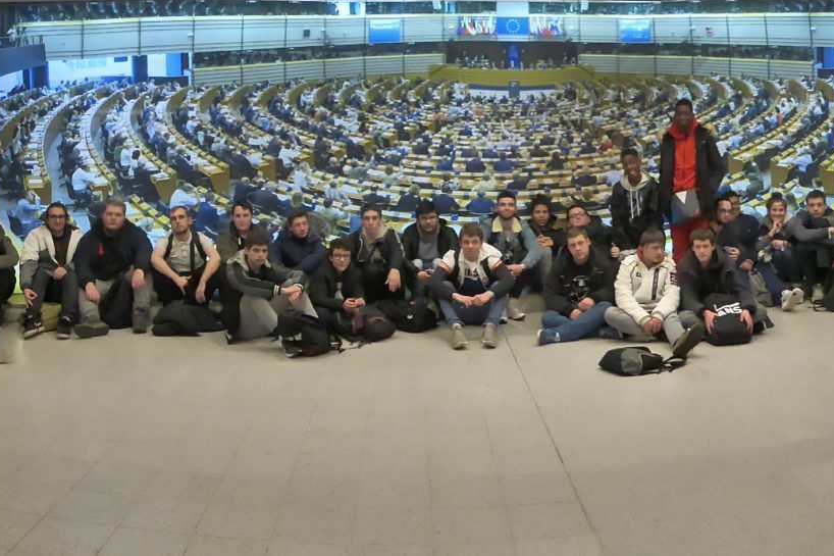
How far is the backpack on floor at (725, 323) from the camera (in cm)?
740.2
